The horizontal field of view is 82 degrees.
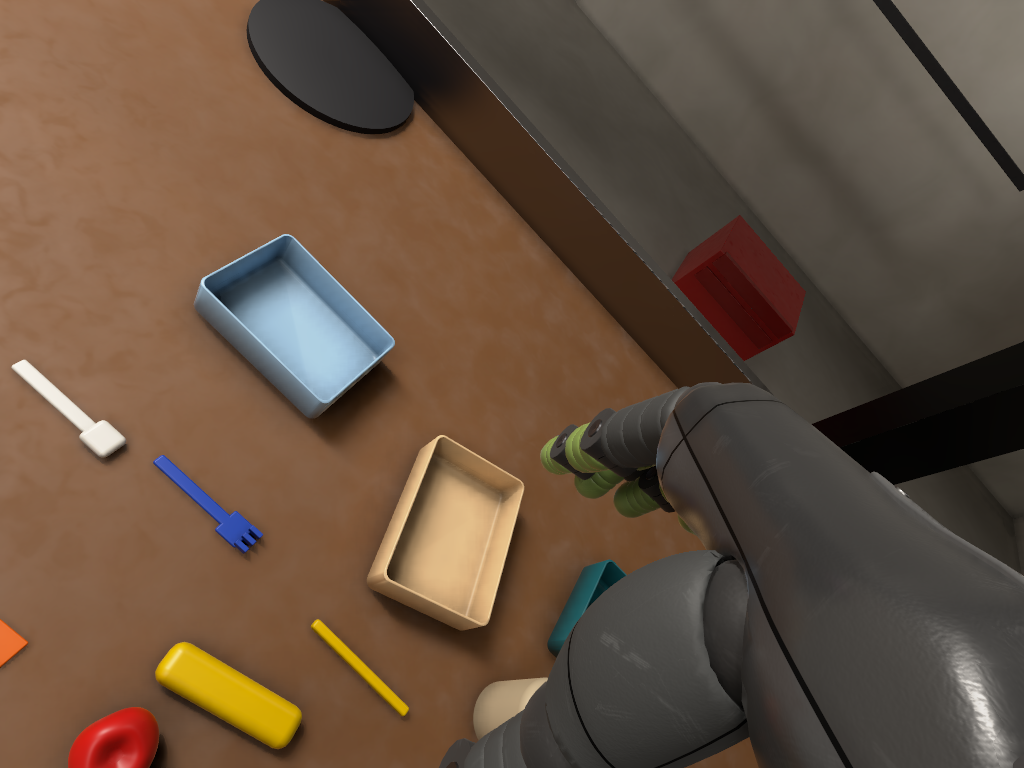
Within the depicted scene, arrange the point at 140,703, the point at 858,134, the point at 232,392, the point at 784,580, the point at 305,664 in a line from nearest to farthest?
the point at 784,580, the point at 140,703, the point at 305,664, the point at 232,392, the point at 858,134

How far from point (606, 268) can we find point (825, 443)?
0.935 m

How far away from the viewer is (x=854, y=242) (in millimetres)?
3923

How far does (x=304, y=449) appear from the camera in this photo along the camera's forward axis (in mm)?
641

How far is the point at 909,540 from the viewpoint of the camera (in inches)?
3.10

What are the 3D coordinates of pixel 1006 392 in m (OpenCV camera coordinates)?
(1.466, 0.025, 1.745)

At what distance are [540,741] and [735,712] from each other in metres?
0.040

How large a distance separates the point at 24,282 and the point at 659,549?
833 mm

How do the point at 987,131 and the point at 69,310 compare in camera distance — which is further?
the point at 987,131

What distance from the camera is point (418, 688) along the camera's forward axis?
0.605 meters

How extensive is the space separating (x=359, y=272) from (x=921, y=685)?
0.784 m

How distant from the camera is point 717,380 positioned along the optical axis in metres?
1.038

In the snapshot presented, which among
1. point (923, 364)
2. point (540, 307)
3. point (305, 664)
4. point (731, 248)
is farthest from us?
point (923, 364)

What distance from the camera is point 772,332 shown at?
2.863m

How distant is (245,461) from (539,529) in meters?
0.372

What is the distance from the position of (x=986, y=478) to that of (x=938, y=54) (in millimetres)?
3055

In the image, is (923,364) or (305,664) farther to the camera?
(923,364)

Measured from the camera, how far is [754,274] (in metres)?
2.858

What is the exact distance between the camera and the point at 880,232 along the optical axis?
12.523ft

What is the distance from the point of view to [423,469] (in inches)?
25.98

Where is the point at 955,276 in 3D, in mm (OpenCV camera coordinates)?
(2834, -687, 3761)

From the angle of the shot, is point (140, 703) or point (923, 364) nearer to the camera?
point (140, 703)

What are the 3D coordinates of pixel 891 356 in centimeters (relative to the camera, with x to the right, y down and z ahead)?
(273.3, -19.8, 423.8)
